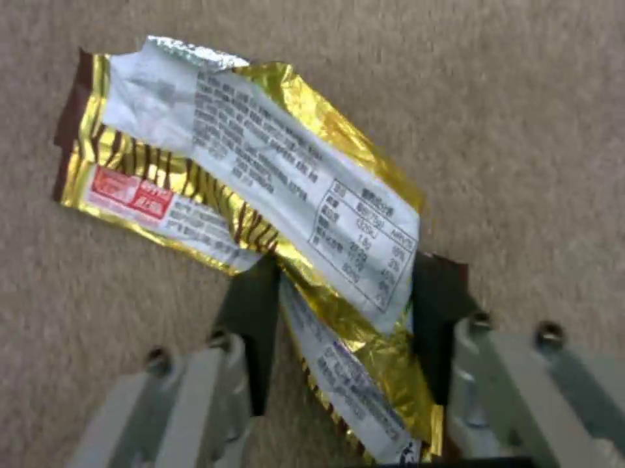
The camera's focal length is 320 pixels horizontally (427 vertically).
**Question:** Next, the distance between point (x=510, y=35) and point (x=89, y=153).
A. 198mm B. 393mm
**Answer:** A

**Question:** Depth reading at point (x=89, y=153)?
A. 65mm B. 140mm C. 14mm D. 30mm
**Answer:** B

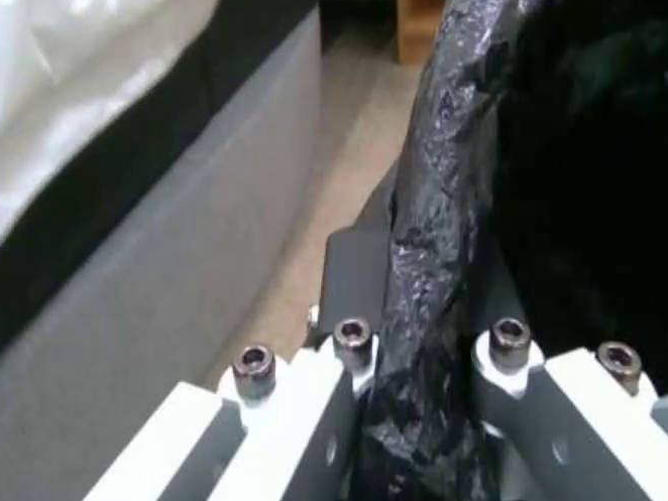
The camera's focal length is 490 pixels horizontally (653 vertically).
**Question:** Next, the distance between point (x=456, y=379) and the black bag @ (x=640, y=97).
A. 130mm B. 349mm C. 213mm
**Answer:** A

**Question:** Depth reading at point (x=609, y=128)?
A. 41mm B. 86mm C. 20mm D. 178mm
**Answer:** D

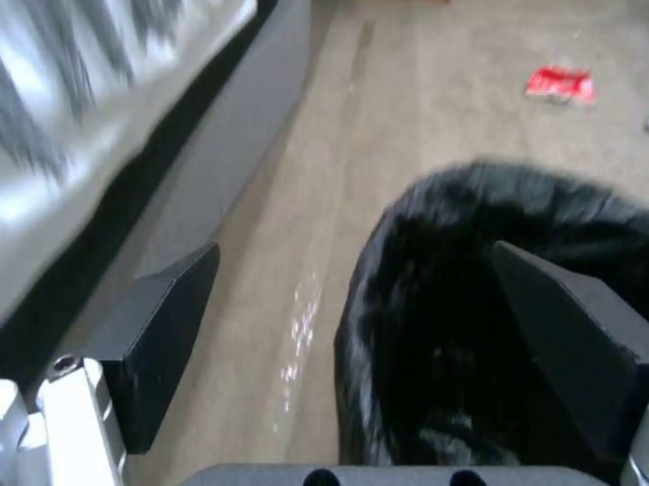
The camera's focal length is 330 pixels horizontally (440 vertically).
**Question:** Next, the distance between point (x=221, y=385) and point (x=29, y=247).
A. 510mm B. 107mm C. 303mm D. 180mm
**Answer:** C

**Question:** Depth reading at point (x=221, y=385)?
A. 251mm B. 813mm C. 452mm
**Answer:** C

